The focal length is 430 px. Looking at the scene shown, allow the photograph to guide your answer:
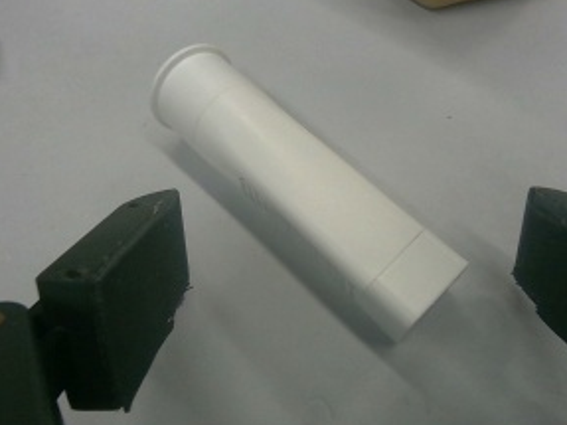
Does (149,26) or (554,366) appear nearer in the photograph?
(554,366)

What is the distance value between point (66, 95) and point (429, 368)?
0.138 metres

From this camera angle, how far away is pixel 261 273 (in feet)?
0.360

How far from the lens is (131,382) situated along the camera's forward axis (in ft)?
0.231

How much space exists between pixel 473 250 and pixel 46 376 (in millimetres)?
92

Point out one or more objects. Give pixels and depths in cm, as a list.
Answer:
- white plastic tube (297, 216): 9.4 cm

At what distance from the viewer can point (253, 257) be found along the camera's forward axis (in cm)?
11.2

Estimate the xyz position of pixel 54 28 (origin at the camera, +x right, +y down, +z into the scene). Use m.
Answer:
(-0.084, -0.068, 0.166)

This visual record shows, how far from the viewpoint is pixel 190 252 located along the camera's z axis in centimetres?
11.5

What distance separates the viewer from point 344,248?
0.089 meters

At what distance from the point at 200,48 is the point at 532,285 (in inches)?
3.80

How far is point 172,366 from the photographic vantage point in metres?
0.101

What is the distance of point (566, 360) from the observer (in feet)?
0.296

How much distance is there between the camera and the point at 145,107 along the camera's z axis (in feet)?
0.464

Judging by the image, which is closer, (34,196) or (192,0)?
(34,196)

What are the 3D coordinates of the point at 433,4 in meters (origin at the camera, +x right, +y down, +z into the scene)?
(0.052, -0.071, 0.143)

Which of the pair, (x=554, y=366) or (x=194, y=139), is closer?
(x=554, y=366)

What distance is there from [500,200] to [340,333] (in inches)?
2.19
